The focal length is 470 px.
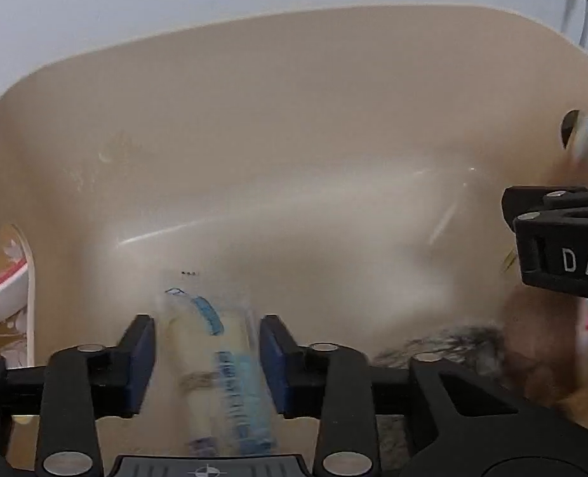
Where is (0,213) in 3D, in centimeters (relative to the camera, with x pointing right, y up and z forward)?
(-10.8, 0.9, 15.2)

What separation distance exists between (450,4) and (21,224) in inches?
9.31

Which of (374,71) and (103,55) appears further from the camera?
(374,71)

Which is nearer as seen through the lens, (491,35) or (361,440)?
(361,440)

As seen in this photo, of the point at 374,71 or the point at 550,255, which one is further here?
the point at 374,71

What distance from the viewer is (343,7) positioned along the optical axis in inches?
8.21

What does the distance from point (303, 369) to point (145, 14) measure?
0.903 feet

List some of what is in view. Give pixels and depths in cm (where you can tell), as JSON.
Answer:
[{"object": "clear plastic packet", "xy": [218, 356]}, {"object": "beige container", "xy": [272, 65], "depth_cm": 21.9}]

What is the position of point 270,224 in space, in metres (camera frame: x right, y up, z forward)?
(-0.013, 0.008, 0.269)

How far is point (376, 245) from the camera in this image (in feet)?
0.881

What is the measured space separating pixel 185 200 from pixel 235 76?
79 mm

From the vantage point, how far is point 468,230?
27.8cm

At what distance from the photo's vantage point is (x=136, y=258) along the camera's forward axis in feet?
0.822

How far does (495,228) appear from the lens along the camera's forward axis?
0.278 meters

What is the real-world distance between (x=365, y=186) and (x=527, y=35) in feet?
0.444

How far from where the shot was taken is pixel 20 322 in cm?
21.9

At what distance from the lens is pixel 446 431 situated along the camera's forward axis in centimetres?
7.2

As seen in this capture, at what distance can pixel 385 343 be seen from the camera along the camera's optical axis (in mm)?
235
